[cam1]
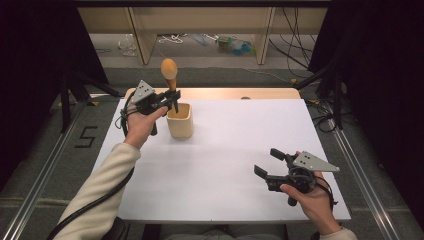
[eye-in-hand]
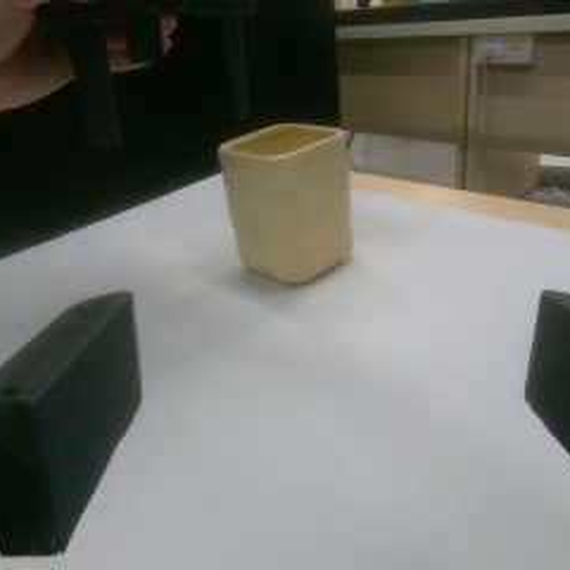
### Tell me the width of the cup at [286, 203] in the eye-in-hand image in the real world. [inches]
To grasp the cup at [286, 203] in the eye-in-hand image, the gripper must open about 3.8 inches.

